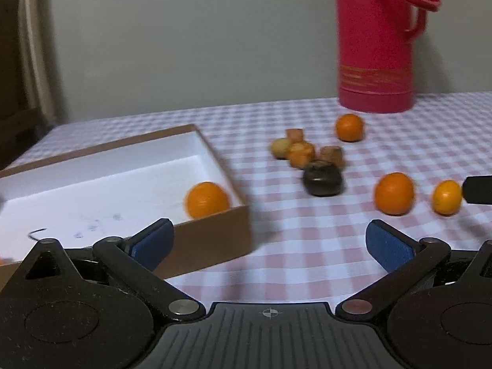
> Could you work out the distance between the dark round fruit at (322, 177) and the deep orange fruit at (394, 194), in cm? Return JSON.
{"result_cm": 7.2}
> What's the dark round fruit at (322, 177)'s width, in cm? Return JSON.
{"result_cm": 3.9}
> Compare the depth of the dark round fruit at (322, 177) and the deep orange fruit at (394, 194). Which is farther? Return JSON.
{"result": "dark round fruit"}
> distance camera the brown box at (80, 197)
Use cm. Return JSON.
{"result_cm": 30.2}
